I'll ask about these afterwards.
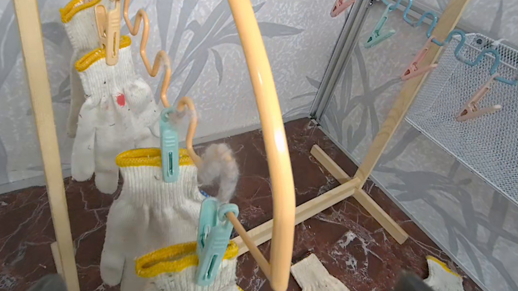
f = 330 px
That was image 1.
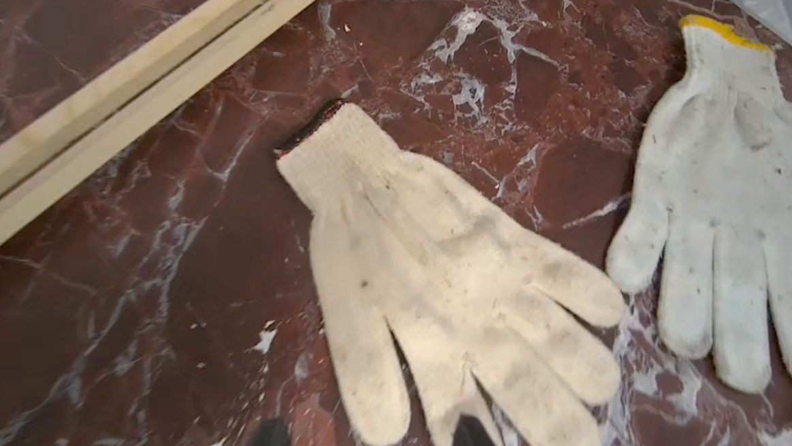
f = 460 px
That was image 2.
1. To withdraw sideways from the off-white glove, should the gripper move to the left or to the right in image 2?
left
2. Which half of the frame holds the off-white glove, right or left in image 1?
left
